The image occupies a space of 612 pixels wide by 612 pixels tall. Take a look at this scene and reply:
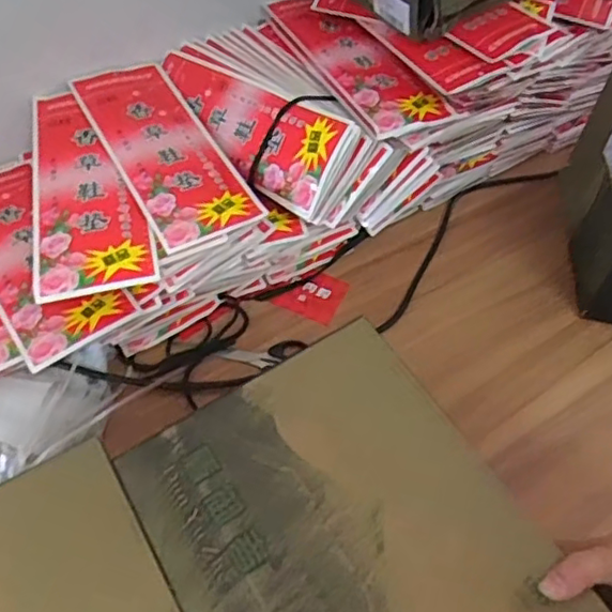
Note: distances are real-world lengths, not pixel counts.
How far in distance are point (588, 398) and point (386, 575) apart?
370 mm

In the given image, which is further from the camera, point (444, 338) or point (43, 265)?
point (444, 338)

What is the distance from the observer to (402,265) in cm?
84.4

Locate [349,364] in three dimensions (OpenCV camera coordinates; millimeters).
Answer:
(39, 50, 594)

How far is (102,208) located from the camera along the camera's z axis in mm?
701

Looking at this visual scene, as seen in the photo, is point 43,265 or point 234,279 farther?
point 234,279

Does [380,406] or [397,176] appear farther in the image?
[397,176]

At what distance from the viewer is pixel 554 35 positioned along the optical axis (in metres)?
0.767

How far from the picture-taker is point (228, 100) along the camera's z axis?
77.8 cm

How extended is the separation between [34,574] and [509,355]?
1.754 ft

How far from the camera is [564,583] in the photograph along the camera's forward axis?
49.1cm

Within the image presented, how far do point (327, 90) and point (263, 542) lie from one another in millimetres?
511

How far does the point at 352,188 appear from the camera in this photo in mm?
779

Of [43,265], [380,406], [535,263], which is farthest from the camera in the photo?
[535,263]

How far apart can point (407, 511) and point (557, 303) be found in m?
0.412

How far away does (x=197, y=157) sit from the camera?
746 mm

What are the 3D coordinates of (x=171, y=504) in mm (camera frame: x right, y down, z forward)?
(-103, 151, 534)

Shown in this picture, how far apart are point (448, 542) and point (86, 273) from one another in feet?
1.367

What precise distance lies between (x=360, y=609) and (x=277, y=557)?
68mm

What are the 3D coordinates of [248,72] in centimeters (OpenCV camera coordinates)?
(-7.2, -29.5, 79.7)

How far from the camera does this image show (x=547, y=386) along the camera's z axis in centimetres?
75.3

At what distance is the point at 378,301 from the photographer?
0.818 metres

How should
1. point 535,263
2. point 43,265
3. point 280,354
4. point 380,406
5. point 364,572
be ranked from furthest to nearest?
1. point 535,263
2. point 280,354
3. point 43,265
4. point 380,406
5. point 364,572
